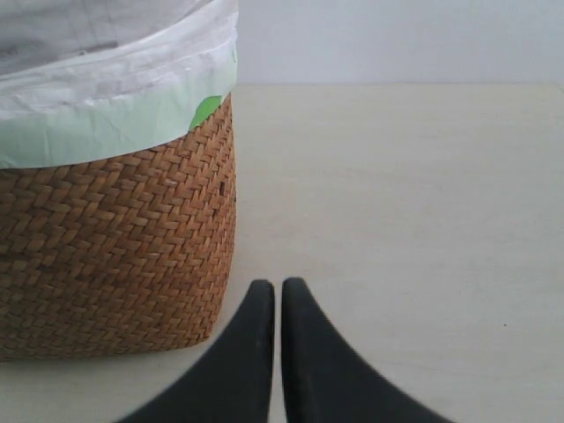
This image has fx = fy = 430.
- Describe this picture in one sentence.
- A brown woven basket with a whitish plastic liner folded over its rim stands on a pale, wood-grained surface, with two dark gripper fingertips at the bottom of the view.
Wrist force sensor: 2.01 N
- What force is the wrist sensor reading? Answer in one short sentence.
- The wrist force sensor reads 2.01 N.
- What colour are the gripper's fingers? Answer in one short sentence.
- The gripper's fingers are black.
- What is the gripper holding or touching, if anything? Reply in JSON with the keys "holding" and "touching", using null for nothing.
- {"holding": null, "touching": null}
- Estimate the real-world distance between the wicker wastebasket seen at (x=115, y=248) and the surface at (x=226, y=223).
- roughly 90 millimeters
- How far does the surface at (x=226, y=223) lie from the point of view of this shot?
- roughly 304 millimeters
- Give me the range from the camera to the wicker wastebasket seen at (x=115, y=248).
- roughly 229 millimeters
